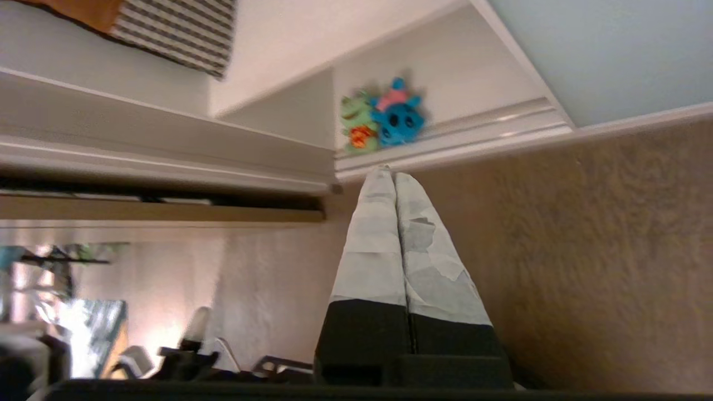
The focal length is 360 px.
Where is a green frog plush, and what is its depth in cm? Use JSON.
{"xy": [360, 130], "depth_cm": 106.2}
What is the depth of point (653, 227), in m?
0.756
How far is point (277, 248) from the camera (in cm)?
150.4
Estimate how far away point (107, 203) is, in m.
0.776
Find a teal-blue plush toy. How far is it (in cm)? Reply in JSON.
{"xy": [394, 113], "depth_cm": 96.6}
